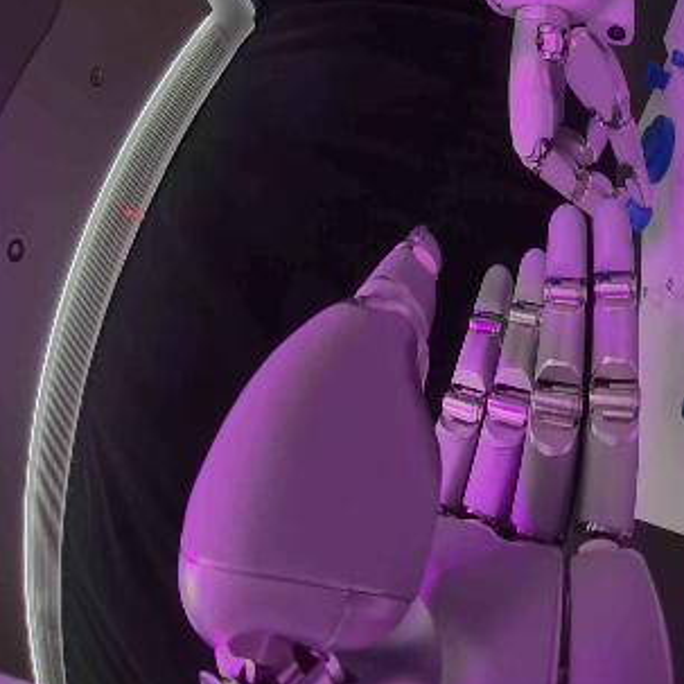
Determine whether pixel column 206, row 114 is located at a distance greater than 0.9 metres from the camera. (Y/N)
Y
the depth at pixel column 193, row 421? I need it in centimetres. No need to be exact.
The camera is 75 centimetres from pixel column 193, row 421.
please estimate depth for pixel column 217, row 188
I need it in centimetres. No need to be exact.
It's roughly 95 centimetres from the lens.
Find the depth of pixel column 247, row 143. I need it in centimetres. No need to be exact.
96 centimetres.
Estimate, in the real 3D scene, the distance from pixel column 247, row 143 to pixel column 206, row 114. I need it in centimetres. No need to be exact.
Roughly 42 centimetres.
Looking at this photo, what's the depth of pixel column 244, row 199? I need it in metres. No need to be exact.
0.88 metres or so.
